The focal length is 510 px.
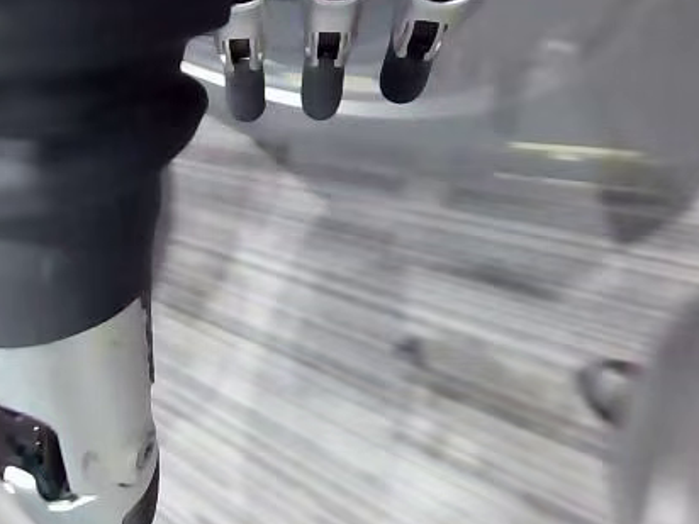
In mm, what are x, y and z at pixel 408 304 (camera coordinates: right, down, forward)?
(70, 52, 663)

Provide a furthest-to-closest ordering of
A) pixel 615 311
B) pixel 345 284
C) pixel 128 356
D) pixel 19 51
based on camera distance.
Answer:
pixel 345 284
pixel 615 311
pixel 128 356
pixel 19 51

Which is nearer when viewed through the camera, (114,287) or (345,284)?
(114,287)

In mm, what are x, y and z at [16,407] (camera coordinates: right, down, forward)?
(-40, 18, 57)

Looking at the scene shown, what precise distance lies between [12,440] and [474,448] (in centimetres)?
61.3

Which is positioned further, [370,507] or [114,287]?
[370,507]

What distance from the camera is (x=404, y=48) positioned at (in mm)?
157

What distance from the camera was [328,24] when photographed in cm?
14.5

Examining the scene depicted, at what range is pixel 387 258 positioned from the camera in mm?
681

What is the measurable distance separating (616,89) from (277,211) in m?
0.519

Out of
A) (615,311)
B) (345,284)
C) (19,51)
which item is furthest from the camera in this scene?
(345,284)

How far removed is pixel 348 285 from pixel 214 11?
0.641 metres

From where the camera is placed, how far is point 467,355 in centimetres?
63.0

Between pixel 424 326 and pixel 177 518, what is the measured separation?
0.473m

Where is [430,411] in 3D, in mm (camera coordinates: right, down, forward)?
(91, 174, 639)

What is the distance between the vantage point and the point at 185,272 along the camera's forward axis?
807 mm

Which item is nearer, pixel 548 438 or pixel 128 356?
pixel 128 356

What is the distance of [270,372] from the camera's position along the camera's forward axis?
2.383 ft

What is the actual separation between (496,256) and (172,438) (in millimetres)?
542

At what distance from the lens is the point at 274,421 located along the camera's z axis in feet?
2.343

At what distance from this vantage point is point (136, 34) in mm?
48

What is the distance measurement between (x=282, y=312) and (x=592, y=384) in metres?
0.374

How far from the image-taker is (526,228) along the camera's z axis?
2.041 feet
